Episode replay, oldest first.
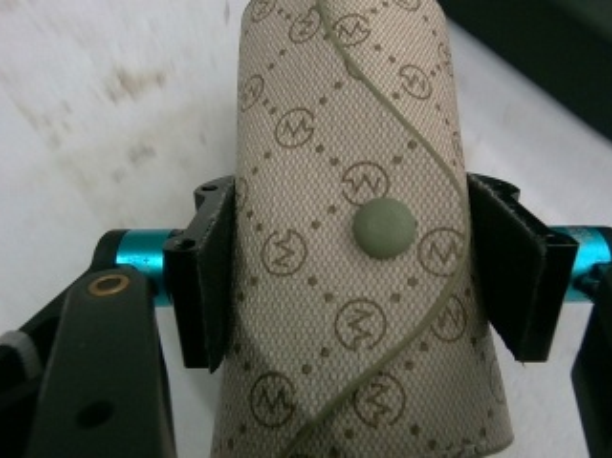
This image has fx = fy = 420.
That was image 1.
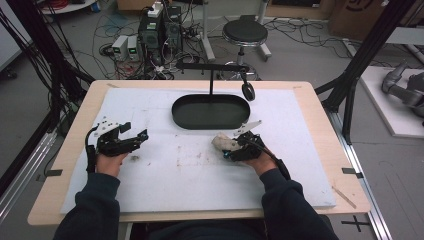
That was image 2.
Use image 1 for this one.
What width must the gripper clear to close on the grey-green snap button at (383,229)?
1.2 centimetres
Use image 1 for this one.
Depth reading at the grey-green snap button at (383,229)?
7.9 centimetres
